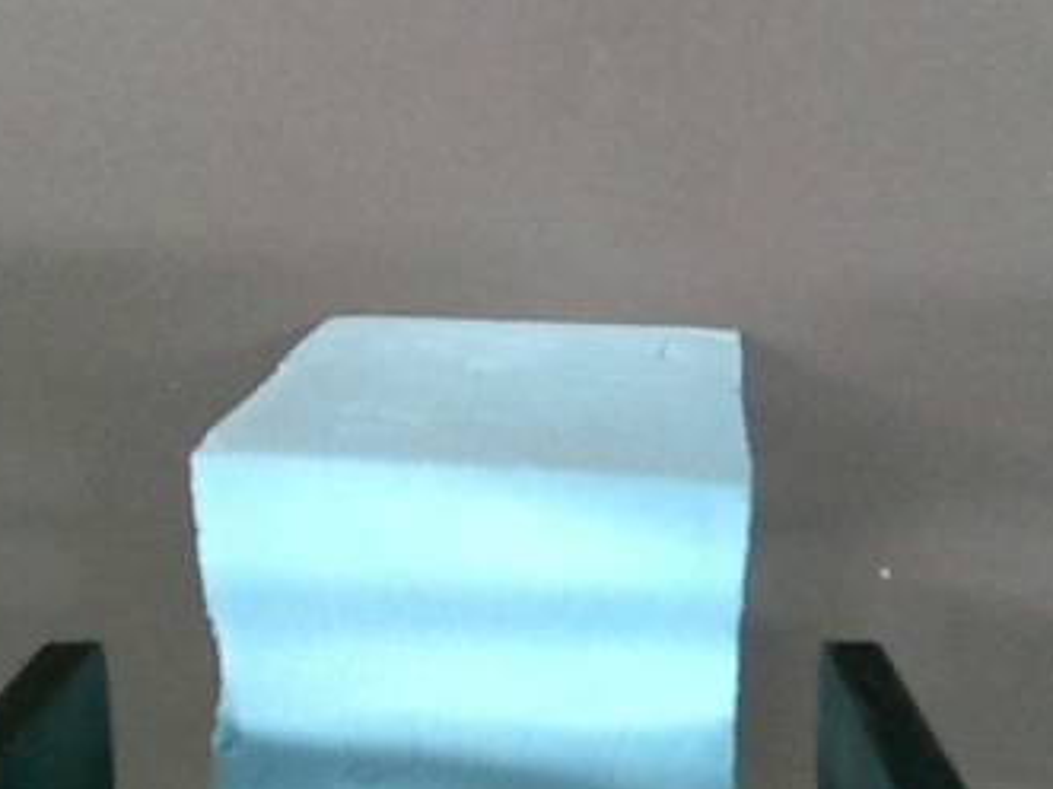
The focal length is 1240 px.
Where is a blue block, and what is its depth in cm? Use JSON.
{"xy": [472, 526], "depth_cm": 13.1}
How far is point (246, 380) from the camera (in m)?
0.19
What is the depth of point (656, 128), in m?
0.18
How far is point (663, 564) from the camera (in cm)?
12.9
